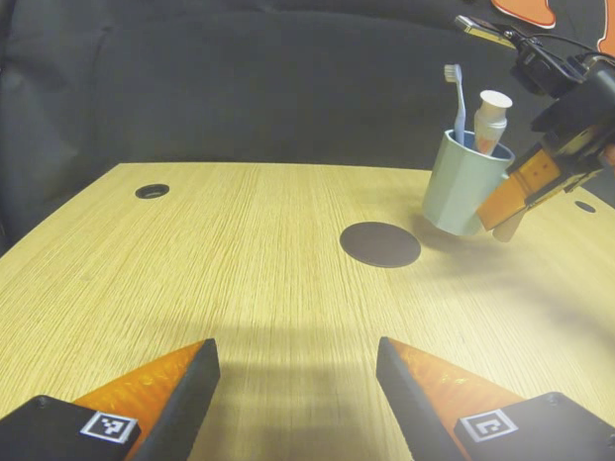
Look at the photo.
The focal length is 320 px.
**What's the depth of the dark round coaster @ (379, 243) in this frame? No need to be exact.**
0.38 m

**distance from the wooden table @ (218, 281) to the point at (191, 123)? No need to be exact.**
0.37 m

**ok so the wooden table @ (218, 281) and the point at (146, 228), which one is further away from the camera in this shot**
The point at (146, 228)

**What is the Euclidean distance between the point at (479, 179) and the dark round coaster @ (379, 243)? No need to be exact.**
0.15 m

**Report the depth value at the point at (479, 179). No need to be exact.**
0.27 m

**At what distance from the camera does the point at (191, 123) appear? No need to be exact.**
0.52 m

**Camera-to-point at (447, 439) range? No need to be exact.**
0.07 m

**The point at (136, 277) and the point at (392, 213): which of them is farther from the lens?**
The point at (392, 213)

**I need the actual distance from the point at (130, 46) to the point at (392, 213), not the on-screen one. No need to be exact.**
0.56 m

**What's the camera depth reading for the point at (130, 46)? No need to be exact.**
0.41 m

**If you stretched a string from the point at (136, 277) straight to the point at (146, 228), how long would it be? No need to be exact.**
0.10 m

